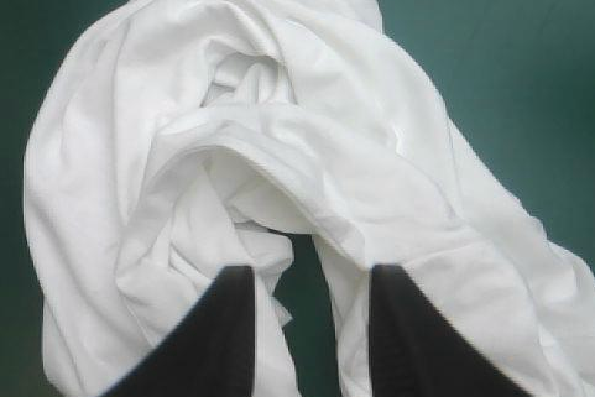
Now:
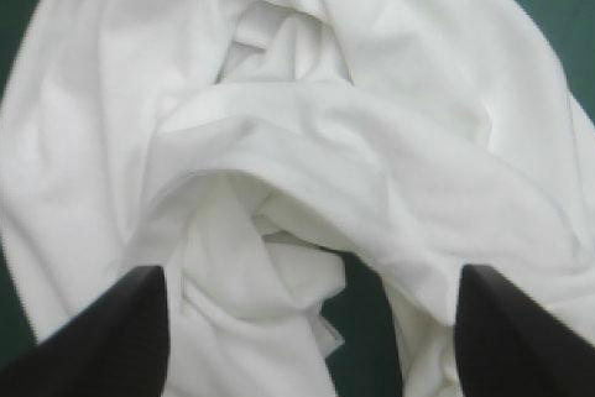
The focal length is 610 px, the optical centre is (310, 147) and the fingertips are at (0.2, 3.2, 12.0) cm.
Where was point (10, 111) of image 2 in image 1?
[41, 129]
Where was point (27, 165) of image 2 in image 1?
[52, 168]
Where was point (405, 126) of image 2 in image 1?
[335, 132]
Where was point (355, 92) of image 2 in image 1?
[301, 110]
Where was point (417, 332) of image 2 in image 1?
[347, 298]
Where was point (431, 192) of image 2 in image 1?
[353, 177]
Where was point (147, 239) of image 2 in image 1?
[147, 210]
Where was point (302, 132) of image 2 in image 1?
[263, 134]
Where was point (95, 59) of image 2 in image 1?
[111, 90]
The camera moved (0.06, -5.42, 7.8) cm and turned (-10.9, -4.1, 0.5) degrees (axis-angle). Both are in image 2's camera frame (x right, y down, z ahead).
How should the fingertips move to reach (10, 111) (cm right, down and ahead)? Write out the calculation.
Same point in image 1: (41, 129)
Lens distortion: small
With the camera's turn undone = (41, 129) rotated by (10.9, 4.1, -0.5) degrees = (86, 15)
Parallax in y = 15 − 111 = -96 px
Pixels from centre = 15 − 147 = -132 px
Depth = (focal length × move down − pixels from centre × move ahead) ÷ parallax = (610 × (-5.42) − (-132) × 7.8) ÷ (-96) = (-3306.2 − (-1029.6)) ÷ (-96) = -2276.6 ÷ (-96) = 23.7 cm
Right of the camera = (x − centre x) × depth ÷ focal length = (10 − 310) × 23.7 ÷ 610 = -11.7 cm
Down from the camera = (y − centre y) × depth ÷ focal length = (111 − 147) × 23.7 ÷ 610 = -1.4 cm
Offset = (right, down, depth) − fingertips = (-11.7, -1.4, 23.7) − (0.2, 3.2, 12.0) = (-11.9, -4.6, 11.7) cm
Is that point where the fingertips would close? no
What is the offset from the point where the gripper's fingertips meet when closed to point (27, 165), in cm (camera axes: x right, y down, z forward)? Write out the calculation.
Same point in image 1: (52, 168)
Lens distortion: small
With the camera's turn undone = (52, 168) rotated by (10.9, 4.1, -0.5) degrees = (99, 54)
Parallax in y = 54 − 165 = -111 px
Pixels from centre = 54 − 147 = -93 px
Depth = (focal length × move down − pixels from centre × move ahead) ÷ parallax = (610 × (-5.42) − (-93) × 7.8) ÷ (-111) = (-3306.2 − (-725.4)) ÷ (-111) = -2580.8 ÷ (-111) = 23.3 cm
Right of the camera ≈ -10.6 cm
Down from the camera ≈ 0.7 cm
Offset = (right, down, depth) − fingertips = (-10.6, 0.7, 23.3) − (0.2, 3.2, 12.0) = (-10.8, -2.5, 11.3) cm
Is that point where the fingertips would close? no
